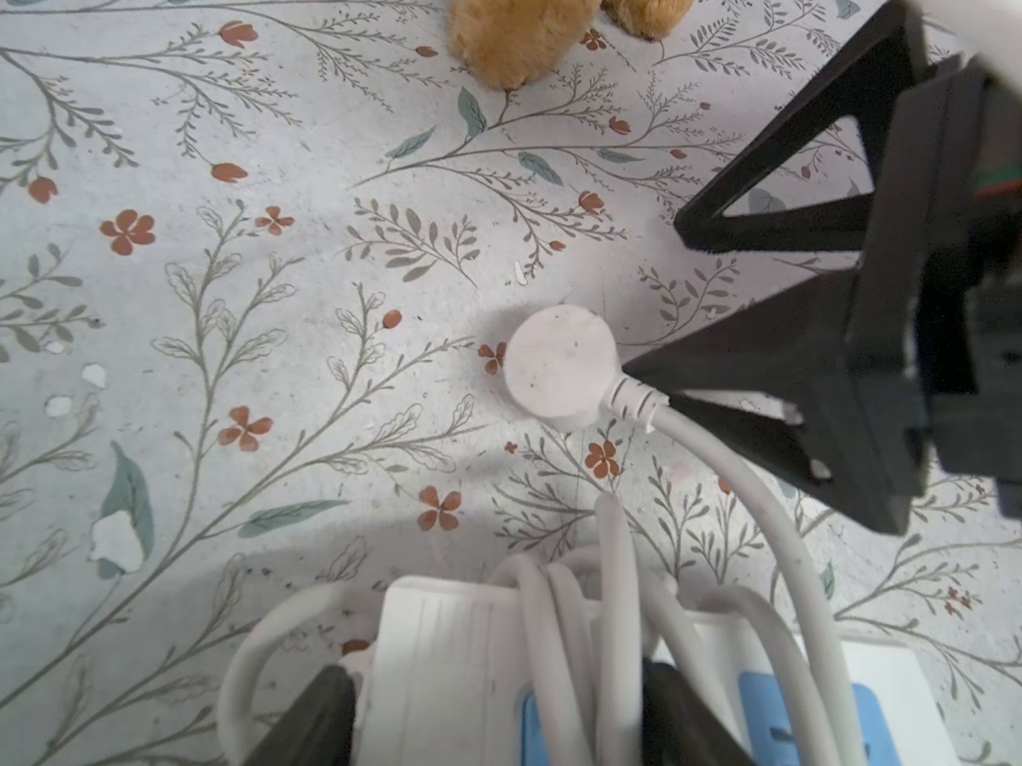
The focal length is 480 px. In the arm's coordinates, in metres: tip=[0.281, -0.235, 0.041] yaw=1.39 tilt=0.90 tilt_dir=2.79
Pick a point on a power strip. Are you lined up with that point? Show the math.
Power strip: at (441, 683)
Going straight down, the gripper lands at: (508, 688)
Gap right in the image: about -0.013 m
Gap up in the image: about 0.001 m
Image right, in the arm's axes = (cos(yaw), sin(yaw)) = (cos(1.39), sin(1.39)) = (0.180, 0.984)
Image up, in the arm's axes = (-sin(yaw), cos(yaw)) = (-0.984, 0.180)
Move = gap right * image right + gap up * image up = -0.013 * (0.180, 0.984) + 0.001 * (-0.984, 0.180) = (-0.003, -0.013) m
New position = tip + move = (0.281, -0.235) + (-0.003, -0.013) = (0.278, -0.248) m
Distance to move = sqrt((-0.003)^2 + (-0.013)^2) = 0.013 m
Lined up (within 0.02 m)? 0.013 < 0.02, so yes
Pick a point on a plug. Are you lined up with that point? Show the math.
Plug: at (555, 365)
Going straight down, the gripper lands at: (508, 688)
Gap right in the image: about 0.020 m
Gap up in the image: about 0.081 m
Image right, in the arm's axes = (cos(yaw), sin(yaw)) = (cos(1.39), sin(1.39)) = (0.180, 0.984)
Image up, in the arm's axes = (-sin(yaw), cos(yaw)) = (-0.984, 0.180)
Move = gap right * image right + gap up * image up = 0.020 * (0.180, 0.984) + 0.081 * (-0.984, 0.180) = (-0.076, 0.034) m
New position = tip + move = (0.281, -0.235) + (-0.076, 0.034) = (0.205, -0.201) m
Distance to move = sqrt((-0.076)^2 + 0.034^2) = 0.083 m
Lined up (within 0.02 m)? 0.083 >= 0.02, so no
